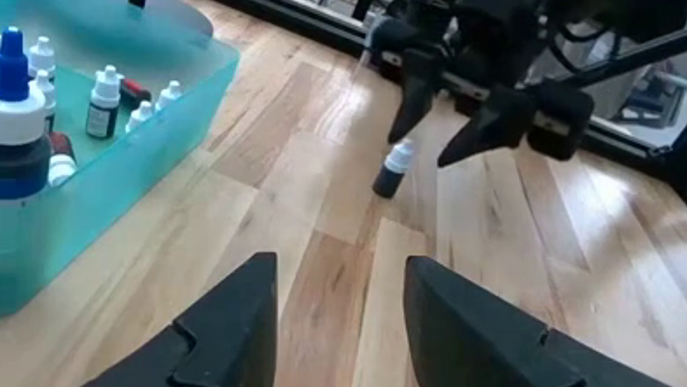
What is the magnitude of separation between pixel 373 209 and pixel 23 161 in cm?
27.4

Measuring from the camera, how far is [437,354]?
3.53 inches

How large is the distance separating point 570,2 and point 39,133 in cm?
37.6

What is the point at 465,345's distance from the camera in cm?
8.0

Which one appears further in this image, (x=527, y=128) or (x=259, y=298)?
(x=527, y=128)

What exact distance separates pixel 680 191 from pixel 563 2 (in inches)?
18.30

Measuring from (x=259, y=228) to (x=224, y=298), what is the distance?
0.285 meters

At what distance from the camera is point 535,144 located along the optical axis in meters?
0.458

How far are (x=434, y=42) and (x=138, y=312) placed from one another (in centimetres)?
31.0

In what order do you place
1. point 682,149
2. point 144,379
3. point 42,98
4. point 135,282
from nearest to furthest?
point 144,379
point 42,98
point 135,282
point 682,149

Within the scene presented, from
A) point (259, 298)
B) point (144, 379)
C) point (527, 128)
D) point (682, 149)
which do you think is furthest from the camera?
point (682, 149)

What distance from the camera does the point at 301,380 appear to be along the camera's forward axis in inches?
10.91

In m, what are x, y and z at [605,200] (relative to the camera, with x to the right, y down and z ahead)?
(0.284, 0.007, 0.640)

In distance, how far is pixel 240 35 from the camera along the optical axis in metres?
0.660

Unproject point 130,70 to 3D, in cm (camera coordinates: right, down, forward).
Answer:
(-17.4, -10.0, 44.6)

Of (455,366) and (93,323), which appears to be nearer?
(455,366)

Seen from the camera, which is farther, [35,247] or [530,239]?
[530,239]

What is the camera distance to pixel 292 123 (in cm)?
51.4

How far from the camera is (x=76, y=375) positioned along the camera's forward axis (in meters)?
0.233

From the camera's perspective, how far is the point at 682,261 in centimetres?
57.9

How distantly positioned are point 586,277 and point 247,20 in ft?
1.634

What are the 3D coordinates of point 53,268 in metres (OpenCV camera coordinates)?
(-0.141, 0.036, 0.263)

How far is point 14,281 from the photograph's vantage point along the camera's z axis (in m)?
0.236
